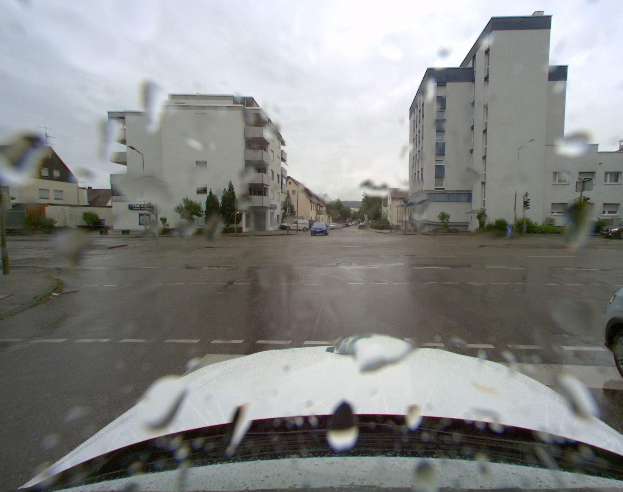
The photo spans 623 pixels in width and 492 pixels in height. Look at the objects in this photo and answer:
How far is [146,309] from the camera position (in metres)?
6.83

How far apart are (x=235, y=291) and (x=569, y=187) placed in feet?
117

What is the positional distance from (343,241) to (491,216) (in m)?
17.7

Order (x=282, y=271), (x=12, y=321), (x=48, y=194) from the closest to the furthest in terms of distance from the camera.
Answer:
(x=12, y=321), (x=282, y=271), (x=48, y=194)

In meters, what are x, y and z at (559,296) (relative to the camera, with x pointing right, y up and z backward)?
(5.87, -1.19, -6.49)

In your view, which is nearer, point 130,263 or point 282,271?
point 282,271

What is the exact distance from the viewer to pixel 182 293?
825 centimetres

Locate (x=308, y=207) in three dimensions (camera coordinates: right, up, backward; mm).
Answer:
(-392, 8484, -66398)

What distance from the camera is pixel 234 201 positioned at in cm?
3516

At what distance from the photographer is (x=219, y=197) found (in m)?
36.7

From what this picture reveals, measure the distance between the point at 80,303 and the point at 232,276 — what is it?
13.1 feet

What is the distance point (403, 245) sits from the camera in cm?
2010

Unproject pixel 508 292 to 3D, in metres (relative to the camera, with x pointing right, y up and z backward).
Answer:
(4.88, -1.14, -6.94)

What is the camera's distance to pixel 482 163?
30.5 meters

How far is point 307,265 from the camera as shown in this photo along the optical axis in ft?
44.1

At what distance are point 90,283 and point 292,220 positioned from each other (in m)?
37.5

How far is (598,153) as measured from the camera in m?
27.3

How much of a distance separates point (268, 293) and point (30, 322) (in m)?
4.39

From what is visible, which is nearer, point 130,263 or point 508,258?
point 508,258

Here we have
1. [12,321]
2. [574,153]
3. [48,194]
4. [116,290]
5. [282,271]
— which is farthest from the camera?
[48,194]

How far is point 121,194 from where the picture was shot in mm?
40907

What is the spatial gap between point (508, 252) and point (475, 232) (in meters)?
15.0

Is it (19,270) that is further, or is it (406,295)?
(19,270)
